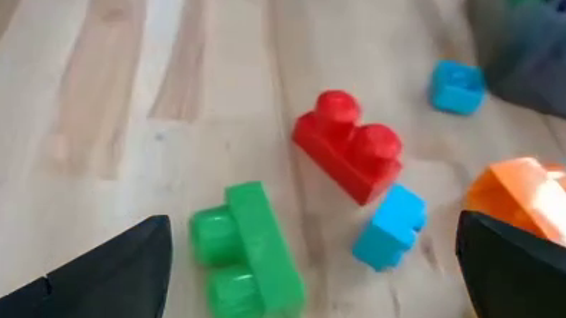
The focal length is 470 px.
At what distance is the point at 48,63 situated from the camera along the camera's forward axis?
0.970 ft

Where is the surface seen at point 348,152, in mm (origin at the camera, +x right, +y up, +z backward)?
(39, 4, -273)

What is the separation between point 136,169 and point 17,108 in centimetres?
8.1

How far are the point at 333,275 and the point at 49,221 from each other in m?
0.145

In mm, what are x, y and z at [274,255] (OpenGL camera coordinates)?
(-4, -43, -206)

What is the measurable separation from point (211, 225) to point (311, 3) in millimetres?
263

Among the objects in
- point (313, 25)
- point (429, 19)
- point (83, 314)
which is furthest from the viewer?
point (429, 19)

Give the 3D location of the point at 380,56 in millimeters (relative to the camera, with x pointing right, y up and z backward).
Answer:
(79, 84, -380)

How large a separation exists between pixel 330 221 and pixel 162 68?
15.4cm

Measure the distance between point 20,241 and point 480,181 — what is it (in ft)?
0.831

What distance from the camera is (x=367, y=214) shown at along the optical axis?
273mm

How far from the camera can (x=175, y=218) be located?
0.244m

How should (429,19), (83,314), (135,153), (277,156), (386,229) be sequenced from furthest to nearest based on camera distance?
(429,19)
(277,156)
(135,153)
(386,229)
(83,314)

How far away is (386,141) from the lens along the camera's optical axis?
0.261 meters

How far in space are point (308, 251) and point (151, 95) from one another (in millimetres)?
142

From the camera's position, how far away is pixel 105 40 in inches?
12.66

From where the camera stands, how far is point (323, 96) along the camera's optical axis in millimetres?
276

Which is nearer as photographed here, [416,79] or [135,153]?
[135,153]

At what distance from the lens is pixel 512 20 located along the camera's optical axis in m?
0.359

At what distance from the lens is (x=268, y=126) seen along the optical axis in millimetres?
302

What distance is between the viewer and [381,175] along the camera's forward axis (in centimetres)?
26.5

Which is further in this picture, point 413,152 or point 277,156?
point 413,152

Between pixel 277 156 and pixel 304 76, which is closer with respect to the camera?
pixel 277 156
